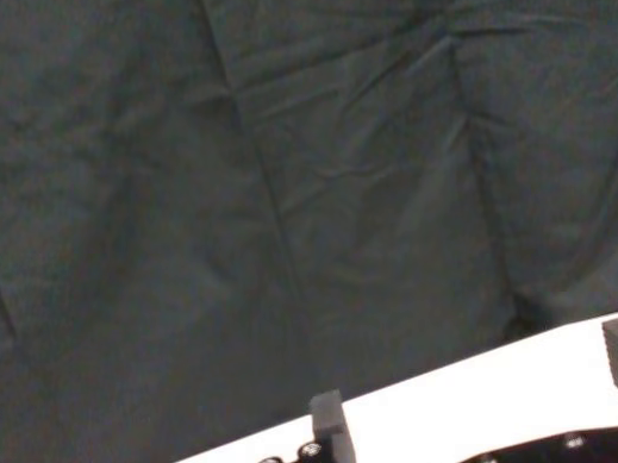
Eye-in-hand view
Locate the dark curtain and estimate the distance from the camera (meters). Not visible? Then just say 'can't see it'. (278,162), 0.519 m
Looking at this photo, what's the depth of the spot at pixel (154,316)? Roughly 0.530 m from the viewpoint.
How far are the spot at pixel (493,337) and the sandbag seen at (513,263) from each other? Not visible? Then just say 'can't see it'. can't see it
